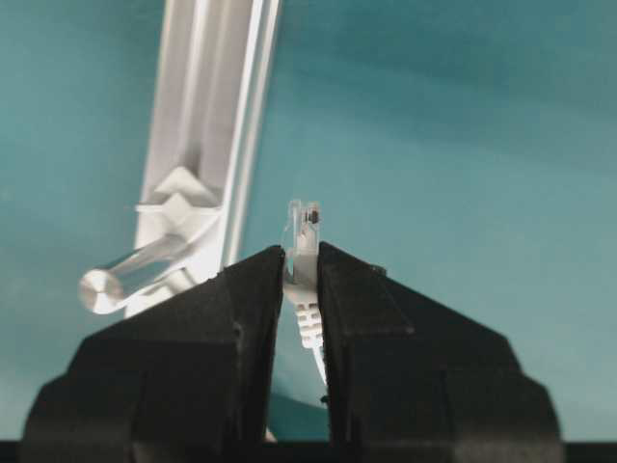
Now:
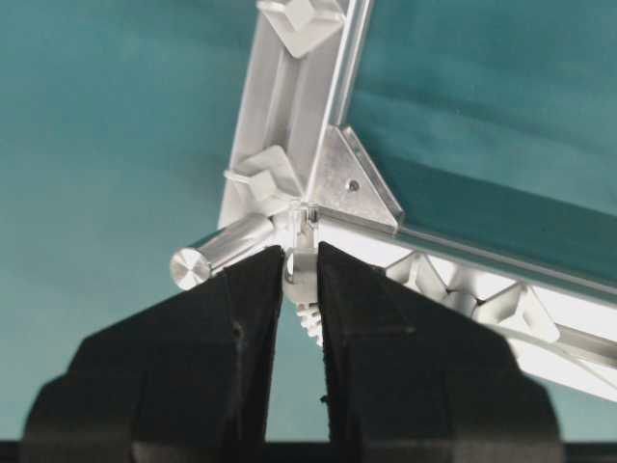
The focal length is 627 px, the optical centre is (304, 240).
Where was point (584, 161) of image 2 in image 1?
hidden
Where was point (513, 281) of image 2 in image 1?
out of view
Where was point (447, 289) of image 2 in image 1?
out of view
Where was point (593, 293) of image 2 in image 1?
out of view
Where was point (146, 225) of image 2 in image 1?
hidden
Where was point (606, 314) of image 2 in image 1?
out of view
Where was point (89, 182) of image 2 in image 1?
out of view
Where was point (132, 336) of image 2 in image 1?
on the gripper
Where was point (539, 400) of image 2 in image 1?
on the gripper
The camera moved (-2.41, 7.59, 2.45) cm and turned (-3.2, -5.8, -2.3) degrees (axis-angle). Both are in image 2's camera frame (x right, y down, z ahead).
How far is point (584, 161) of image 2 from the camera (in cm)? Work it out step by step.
Match in image 1: hidden, so can't triangulate
Depth by eye ≈ 20.5 cm
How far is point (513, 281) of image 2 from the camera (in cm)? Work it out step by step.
Match in image 1: out of view, so can't triangulate
Depth by eye ≈ 18.9 cm
